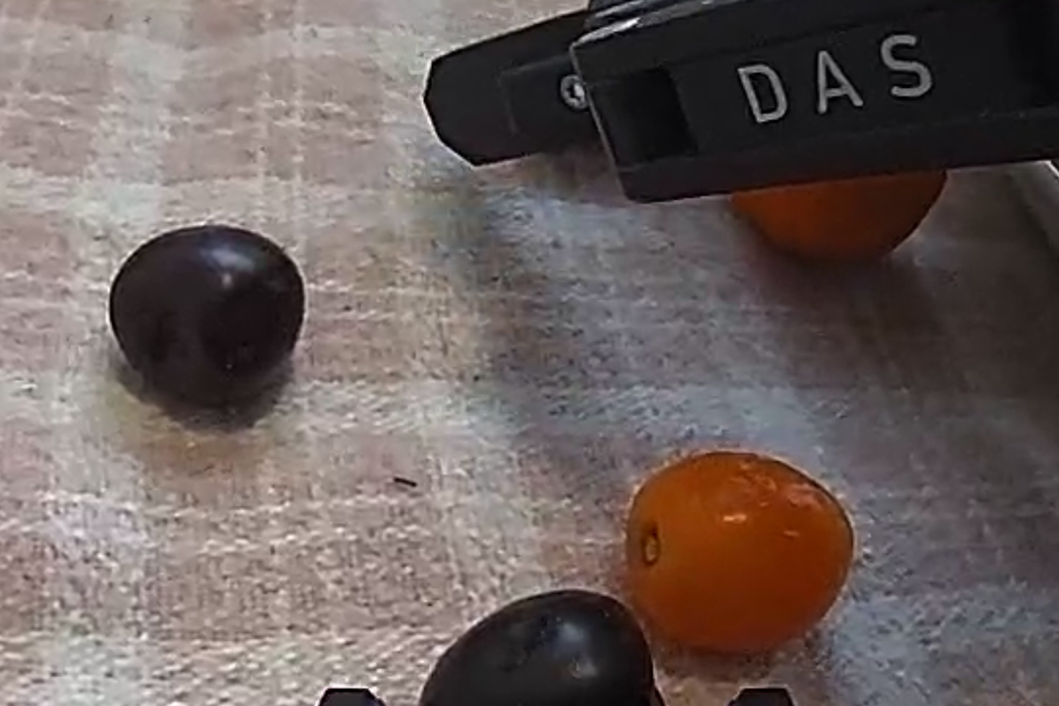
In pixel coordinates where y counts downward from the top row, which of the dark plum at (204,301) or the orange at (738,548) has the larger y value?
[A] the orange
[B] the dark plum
[A] the orange
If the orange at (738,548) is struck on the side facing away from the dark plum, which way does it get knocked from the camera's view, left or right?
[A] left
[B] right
[A] left
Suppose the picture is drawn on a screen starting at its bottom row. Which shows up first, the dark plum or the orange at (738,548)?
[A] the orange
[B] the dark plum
[A] the orange
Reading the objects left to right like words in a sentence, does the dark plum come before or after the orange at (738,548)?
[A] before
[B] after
[A] before
